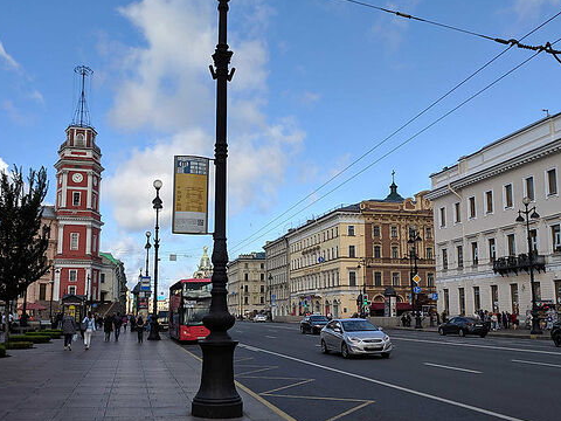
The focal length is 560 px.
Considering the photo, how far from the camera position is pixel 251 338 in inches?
1395

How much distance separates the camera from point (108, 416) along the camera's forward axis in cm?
852

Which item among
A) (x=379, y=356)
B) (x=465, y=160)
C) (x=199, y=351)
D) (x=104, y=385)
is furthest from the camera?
(x=465, y=160)

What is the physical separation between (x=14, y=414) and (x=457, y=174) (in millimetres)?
52884

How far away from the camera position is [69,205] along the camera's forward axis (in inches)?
2931

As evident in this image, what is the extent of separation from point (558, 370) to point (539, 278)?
103 ft

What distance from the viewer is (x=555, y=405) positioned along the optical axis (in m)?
9.81

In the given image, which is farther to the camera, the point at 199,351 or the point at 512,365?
the point at 199,351

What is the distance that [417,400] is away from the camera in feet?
34.7

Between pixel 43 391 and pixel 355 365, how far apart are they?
940cm

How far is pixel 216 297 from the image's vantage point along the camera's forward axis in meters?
9.01

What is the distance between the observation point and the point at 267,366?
1754cm

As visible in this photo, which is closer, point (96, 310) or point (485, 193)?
point (485, 193)

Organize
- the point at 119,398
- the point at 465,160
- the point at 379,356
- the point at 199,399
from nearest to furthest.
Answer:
the point at 199,399, the point at 119,398, the point at 379,356, the point at 465,160

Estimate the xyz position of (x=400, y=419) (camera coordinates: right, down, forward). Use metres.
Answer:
(1.91, 3.33, 8.87)

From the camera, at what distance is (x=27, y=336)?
2914cm

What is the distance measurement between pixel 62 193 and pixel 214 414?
7220cm

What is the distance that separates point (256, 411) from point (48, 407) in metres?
3.54

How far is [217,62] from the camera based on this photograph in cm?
965

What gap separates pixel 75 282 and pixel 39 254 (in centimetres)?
5300

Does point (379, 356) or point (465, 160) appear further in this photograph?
point (465, 160)

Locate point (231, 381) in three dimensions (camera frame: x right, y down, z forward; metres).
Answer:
(-0.77, 2.70, 8.72)

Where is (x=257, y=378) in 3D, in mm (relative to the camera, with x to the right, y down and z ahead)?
(-601, 4390, 14489)
